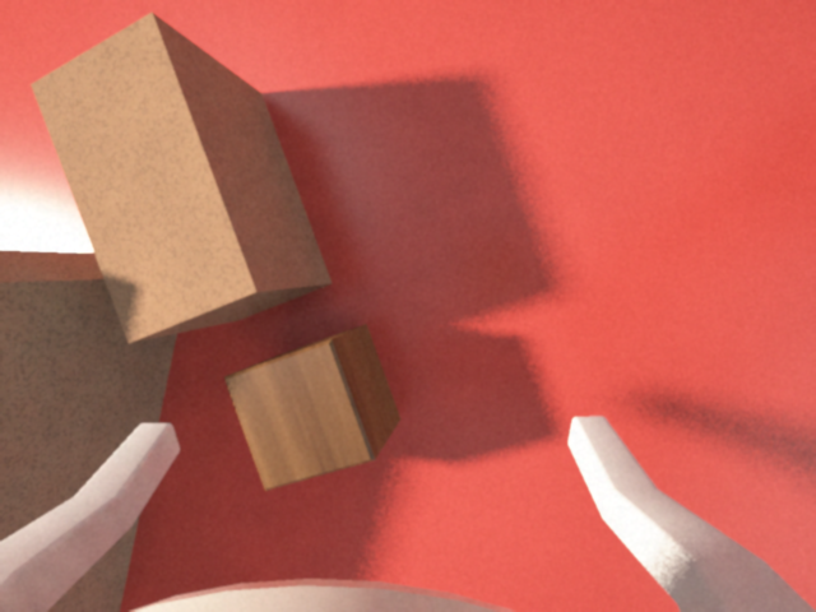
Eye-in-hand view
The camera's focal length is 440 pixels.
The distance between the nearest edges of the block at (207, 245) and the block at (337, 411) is 0.8 in.
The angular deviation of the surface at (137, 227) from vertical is 90°.
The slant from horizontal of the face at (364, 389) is 90°.
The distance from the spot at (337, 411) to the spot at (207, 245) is 2.7 in.
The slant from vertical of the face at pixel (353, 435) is 89°.
